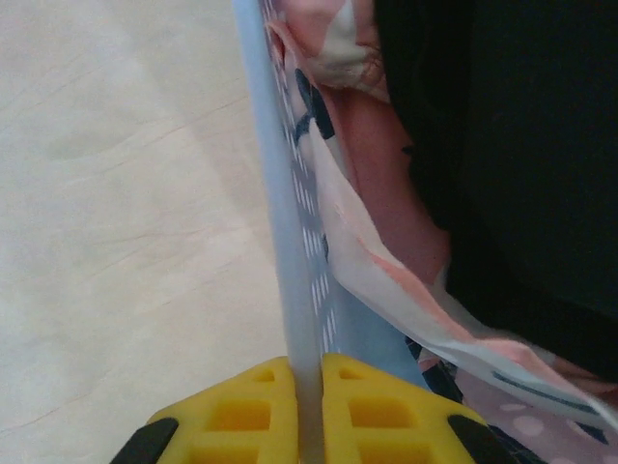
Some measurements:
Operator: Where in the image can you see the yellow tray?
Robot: not in frame
